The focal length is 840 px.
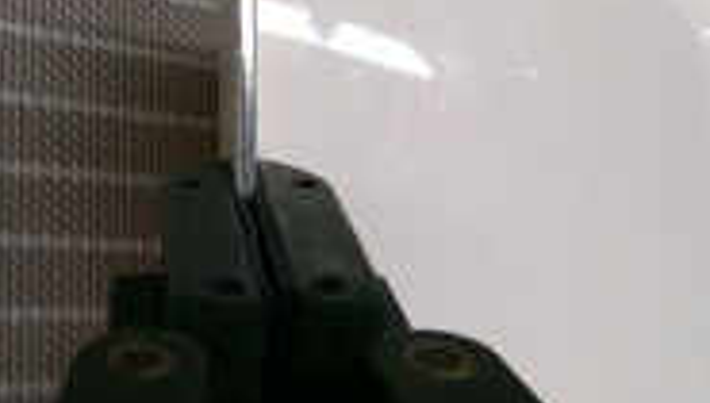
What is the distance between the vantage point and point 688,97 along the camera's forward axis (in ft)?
0.602

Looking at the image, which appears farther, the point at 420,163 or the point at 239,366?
the point at 420,163

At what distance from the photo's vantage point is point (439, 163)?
0.143m

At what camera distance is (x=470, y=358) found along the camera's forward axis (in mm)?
76

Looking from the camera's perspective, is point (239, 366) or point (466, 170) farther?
point (466, 170)

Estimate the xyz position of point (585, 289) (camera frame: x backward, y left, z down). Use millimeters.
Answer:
(-161, -40, 16)

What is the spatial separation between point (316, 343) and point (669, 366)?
0.114 meters

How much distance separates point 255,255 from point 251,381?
0.049 ft

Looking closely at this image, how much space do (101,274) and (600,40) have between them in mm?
104

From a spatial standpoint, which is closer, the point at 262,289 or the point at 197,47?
the point at 262,289

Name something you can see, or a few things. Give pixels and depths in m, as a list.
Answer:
- dish [523, 159]: 0.154 m

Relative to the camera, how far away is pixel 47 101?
0.142 metres

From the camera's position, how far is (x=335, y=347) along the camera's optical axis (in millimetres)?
78

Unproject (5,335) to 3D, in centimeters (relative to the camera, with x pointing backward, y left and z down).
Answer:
(-13.0, 5.8, 2.2)

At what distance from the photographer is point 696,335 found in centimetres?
17.6

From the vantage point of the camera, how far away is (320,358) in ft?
0.255

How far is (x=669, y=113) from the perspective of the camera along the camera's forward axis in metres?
0.180

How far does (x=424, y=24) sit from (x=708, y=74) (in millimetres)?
75
